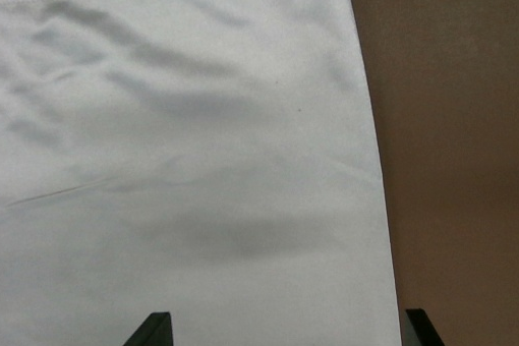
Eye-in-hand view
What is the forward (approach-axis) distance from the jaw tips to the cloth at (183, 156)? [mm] 133 millimeters.
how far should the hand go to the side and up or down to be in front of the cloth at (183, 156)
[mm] 85 millimeters to the left / 57 millimeters up.
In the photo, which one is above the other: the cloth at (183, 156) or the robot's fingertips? The cloth at (183, 156).
